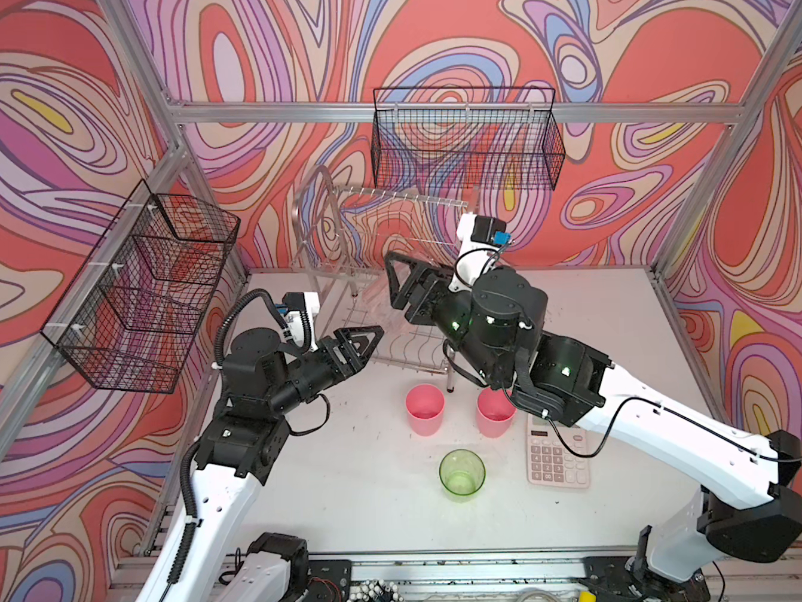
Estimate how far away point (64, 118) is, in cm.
67.5
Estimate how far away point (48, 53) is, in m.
0.641
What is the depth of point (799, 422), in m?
0.797
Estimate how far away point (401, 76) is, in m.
0.898
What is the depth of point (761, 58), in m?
0.865
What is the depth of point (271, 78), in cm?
89.2
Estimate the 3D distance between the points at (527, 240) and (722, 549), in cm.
87.8
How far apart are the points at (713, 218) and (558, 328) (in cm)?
45.1
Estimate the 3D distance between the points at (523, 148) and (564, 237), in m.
0.294
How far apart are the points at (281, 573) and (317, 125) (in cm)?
85.7
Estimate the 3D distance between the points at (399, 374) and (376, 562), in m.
0.362
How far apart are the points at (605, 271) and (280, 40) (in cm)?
98.7
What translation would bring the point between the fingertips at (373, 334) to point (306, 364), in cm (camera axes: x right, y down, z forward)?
-8.0, 3.5, -9.2
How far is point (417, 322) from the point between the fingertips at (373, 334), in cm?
19.4
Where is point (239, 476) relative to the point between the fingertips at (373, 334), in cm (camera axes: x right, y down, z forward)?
-11.6, 14.1, -21.6
